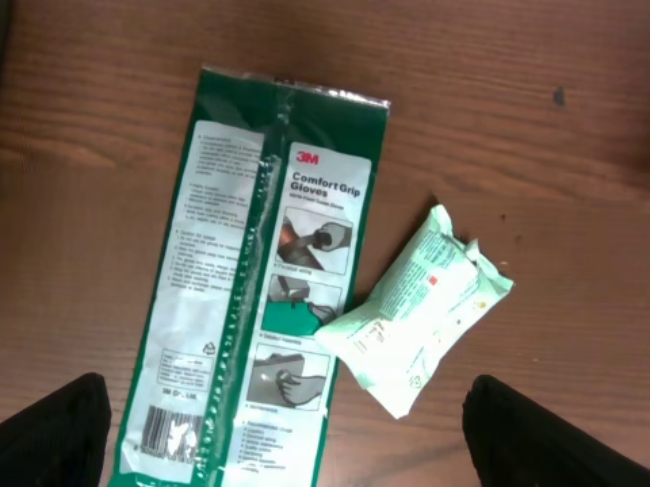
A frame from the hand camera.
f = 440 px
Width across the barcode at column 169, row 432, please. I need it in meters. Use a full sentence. The true width of the barcode at column 169, row 432 is 0.033 meters.
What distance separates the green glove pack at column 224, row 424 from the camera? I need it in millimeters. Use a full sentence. The distance from the camera to the green glove pack at column 224, row 424 is 282 millimeters.
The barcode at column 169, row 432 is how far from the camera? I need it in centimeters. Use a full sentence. The camera is separated from the barcode at column 169, row 432 by 27.8 centimeters.
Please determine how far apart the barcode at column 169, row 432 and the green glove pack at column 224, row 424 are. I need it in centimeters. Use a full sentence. From the barcode at column 169, row 432 to the green glove pack at column 224, row 424 it is 3.4 centimeters.
